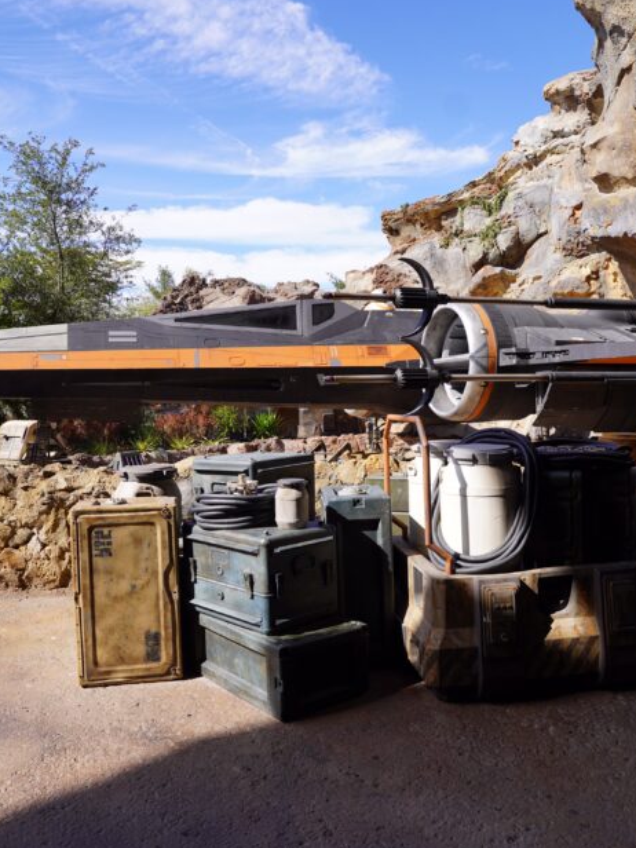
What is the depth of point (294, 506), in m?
5.082
